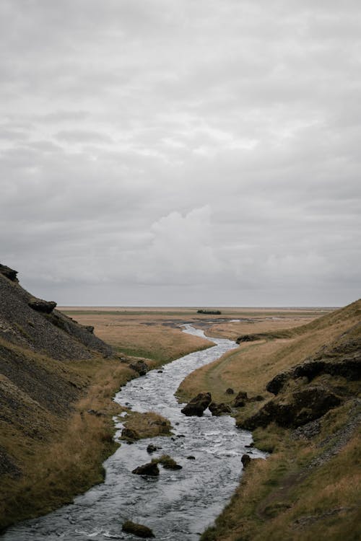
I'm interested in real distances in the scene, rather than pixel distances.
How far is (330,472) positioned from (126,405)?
3578cm

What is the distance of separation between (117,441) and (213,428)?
11.0 m

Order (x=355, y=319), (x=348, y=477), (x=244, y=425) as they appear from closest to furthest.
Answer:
1. (x=348, y=477)
2. (x=244, y=425)
3. (x=355, y=319)

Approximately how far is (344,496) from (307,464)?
32.7 ft

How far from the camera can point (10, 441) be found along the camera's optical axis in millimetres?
33125

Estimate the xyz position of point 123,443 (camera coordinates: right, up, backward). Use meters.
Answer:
(-5.41, -16.51, -41.56)

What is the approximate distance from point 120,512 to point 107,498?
2.61 metres

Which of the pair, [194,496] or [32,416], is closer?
[194,496]

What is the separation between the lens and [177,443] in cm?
4134

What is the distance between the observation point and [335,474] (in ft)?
87.5

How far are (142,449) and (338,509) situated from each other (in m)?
22.3

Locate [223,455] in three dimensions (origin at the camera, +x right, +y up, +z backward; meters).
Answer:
(3.72, -16.06, -37.75)

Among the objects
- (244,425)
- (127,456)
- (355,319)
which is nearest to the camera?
(127,456)

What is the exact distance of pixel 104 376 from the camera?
73750 millimetres

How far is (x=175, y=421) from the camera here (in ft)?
165

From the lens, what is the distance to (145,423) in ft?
156

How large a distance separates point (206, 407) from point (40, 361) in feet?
75.9

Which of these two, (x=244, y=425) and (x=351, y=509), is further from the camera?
(x=244, y=425)

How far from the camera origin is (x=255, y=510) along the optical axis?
26.1 metres

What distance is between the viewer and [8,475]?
28484 mm

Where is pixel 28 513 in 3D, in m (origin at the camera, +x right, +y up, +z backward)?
(-9.08, -14.52, -26.02)

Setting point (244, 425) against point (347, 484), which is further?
point (244, 425)

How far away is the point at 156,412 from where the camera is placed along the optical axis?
54.6 meters
